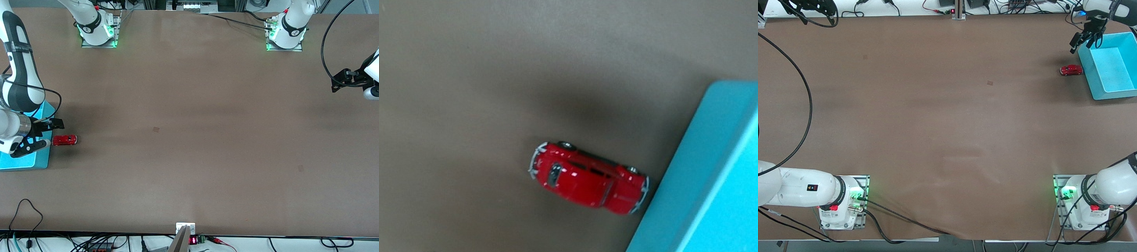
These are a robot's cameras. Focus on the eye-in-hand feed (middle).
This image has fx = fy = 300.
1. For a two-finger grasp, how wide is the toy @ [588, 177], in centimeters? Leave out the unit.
5.0
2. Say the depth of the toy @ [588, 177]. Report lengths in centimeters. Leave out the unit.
26.9
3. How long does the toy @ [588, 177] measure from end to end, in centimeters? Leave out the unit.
11.6
